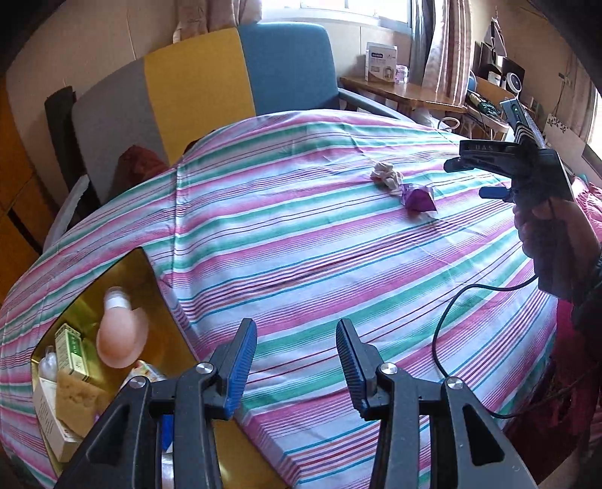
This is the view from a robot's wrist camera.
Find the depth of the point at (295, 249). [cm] About 26.8 cm
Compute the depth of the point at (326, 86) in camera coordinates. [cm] About 74.7 cm
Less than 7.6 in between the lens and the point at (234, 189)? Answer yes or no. No
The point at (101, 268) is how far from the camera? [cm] About 27.1 cm
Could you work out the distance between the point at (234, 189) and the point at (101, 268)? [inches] About 10.1 in
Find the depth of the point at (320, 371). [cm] About 18.2 cm
